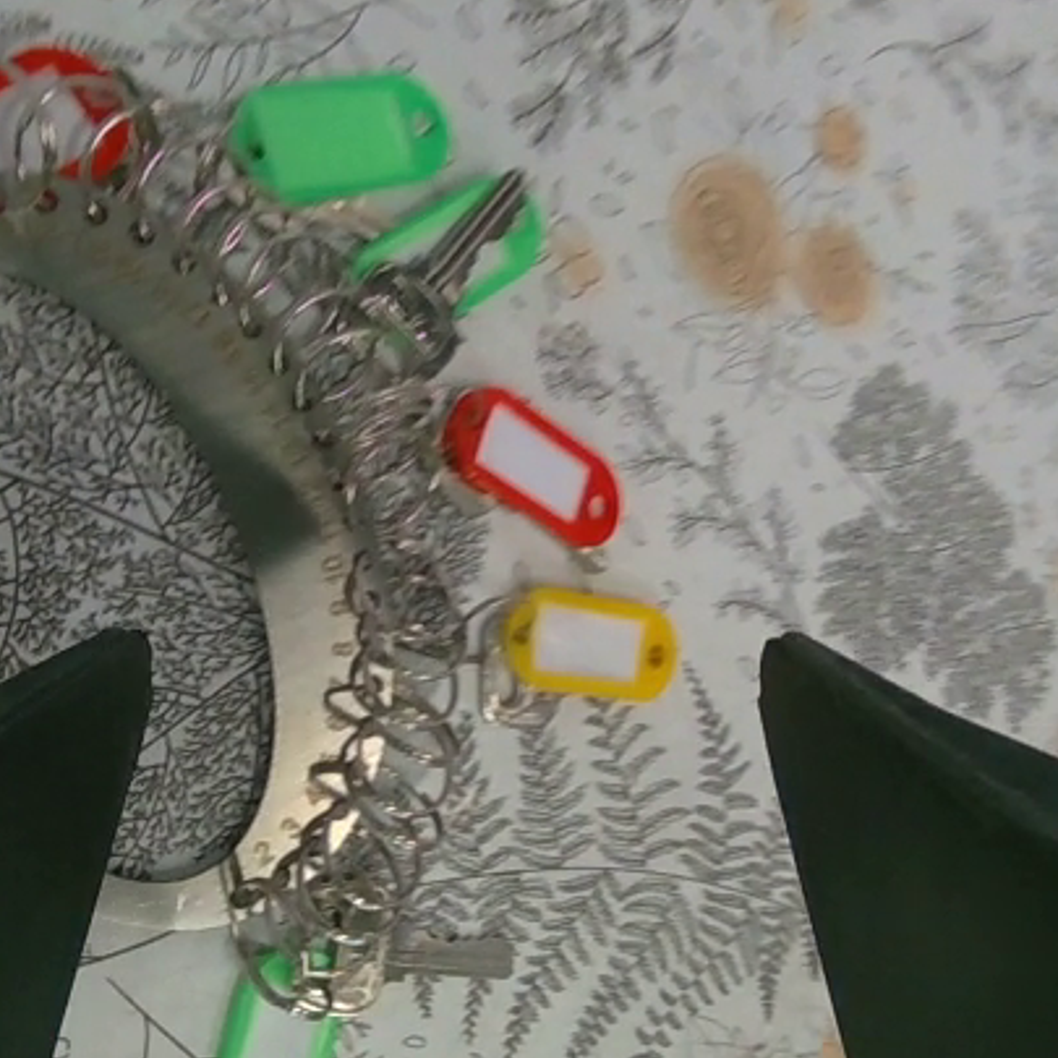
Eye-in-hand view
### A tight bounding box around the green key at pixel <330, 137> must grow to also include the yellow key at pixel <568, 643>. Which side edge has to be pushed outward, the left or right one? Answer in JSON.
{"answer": "right"}

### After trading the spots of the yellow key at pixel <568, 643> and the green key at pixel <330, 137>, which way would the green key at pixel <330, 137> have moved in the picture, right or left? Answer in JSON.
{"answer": "right"}

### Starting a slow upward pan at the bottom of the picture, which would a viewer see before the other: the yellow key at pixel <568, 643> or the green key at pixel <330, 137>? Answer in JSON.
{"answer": "the yellow key"}

